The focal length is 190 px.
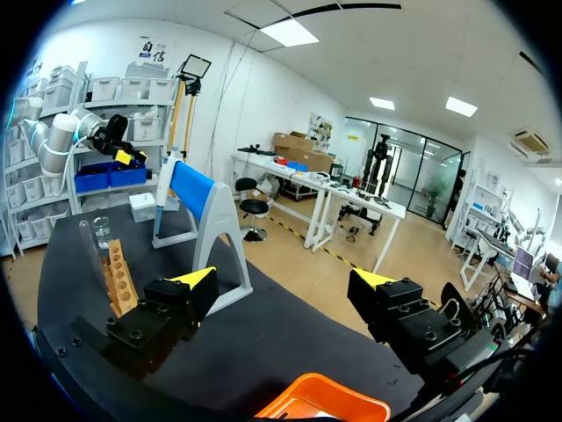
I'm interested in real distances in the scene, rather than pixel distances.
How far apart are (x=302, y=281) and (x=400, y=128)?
5.192 metres

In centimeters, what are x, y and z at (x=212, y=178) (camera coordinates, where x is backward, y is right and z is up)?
(-274.0, -112.7, 42.9)

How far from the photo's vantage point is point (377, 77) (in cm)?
243.5

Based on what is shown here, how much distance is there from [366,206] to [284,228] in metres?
1.213

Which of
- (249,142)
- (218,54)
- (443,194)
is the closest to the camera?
(218,54)

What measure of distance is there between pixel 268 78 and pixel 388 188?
4402mm

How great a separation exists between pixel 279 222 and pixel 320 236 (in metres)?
0.757

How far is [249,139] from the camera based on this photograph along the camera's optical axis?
3.031 meters

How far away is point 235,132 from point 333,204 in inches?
91.62

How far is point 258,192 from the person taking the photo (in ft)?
8.466

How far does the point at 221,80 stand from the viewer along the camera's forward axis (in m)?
2.159

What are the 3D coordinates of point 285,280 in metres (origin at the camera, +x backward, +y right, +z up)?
(-1.516, 0.009, -0.645)

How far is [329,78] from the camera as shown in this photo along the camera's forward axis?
313.1 centimetres

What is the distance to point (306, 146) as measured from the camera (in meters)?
3.776

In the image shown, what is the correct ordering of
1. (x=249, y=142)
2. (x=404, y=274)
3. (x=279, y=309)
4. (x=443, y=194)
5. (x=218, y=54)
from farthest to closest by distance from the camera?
(x=443, y=194), (x=249, y=142), (x=218, y=54), (x=404, y=274), (x=279, y=309)

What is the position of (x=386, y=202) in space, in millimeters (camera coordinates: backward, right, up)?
(-1620, 998, 27)

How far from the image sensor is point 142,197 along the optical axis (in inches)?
23.16

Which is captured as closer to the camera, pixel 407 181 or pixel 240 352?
pixel 240 352

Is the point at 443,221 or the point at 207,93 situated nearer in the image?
the point at 207,93

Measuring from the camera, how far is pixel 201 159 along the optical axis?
2470mm

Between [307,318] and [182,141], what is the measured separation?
8.201 ft

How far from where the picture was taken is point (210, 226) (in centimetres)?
26.0

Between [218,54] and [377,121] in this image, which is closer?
[218,54]
